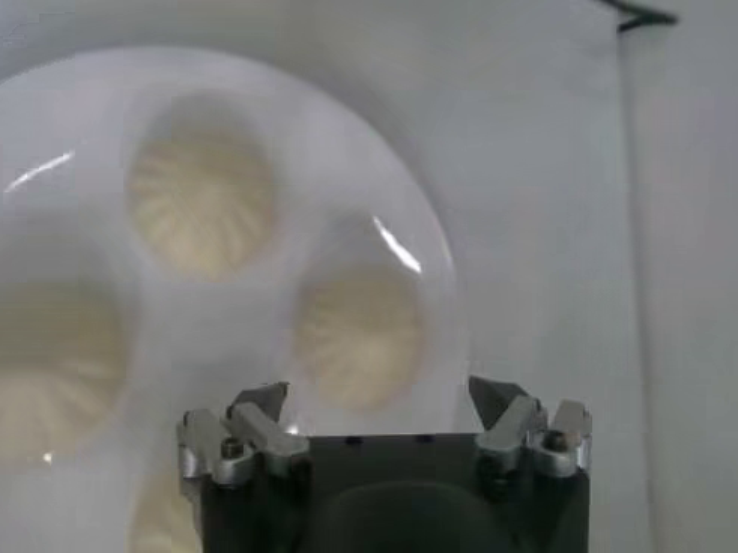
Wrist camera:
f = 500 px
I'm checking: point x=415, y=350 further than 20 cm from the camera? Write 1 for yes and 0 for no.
1

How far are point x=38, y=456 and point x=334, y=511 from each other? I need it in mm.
190 mm

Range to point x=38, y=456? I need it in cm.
23.9 cm

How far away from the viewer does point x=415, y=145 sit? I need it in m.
0.356 m

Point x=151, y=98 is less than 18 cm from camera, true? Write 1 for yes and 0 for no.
0

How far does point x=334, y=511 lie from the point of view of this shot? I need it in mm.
128 mm

